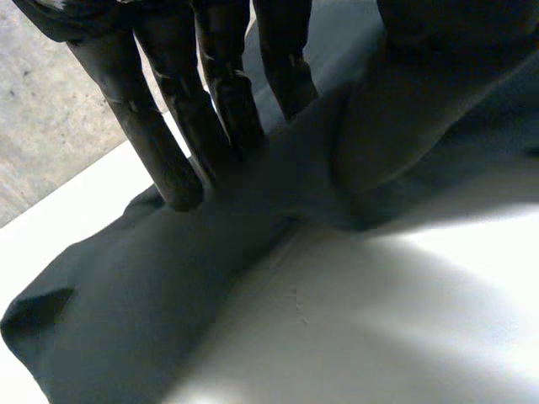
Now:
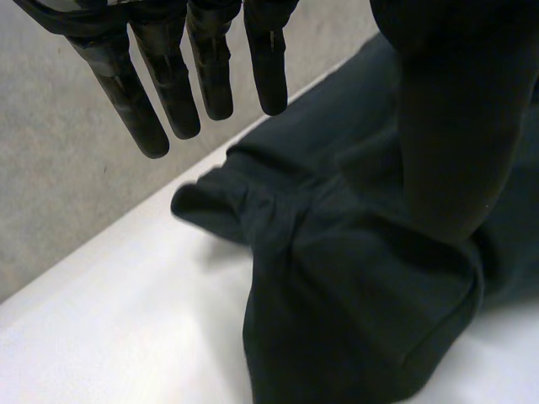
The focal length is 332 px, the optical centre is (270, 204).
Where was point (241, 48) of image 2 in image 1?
[62, 63]
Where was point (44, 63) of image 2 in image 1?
out of view
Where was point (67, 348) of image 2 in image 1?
out of view
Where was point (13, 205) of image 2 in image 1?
out of view
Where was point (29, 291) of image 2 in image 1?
out of view
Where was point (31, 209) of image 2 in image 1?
out of view
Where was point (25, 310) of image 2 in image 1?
out of view
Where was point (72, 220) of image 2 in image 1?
out of view
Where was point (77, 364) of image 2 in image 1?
out of view
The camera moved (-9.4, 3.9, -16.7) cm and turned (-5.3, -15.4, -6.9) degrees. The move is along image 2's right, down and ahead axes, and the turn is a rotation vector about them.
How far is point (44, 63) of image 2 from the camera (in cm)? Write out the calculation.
Same point in image 1: out of view, so can't triangulate
Estimated depth ≈ 59.6 cm
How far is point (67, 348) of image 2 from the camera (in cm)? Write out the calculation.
Same point in image 1: out of view, so can't triangulate
Estimated depth ≈ 37.5 cm
